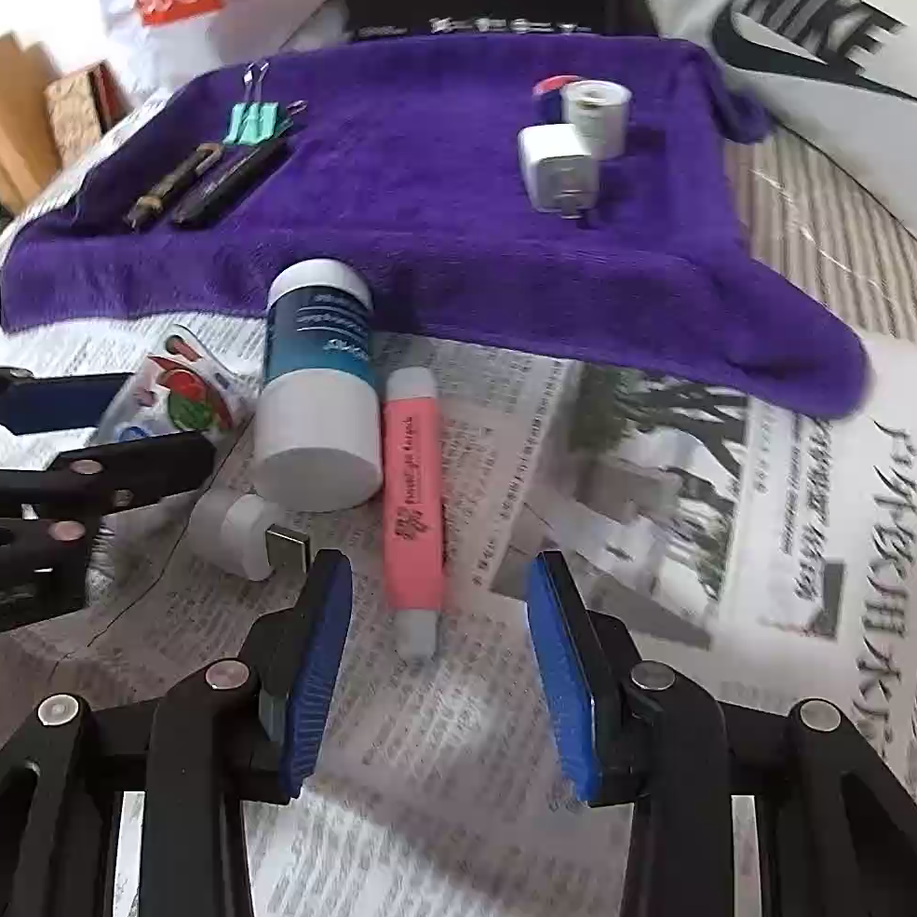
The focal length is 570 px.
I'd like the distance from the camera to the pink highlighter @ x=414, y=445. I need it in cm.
16.2cm
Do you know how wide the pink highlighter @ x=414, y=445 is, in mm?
15mm
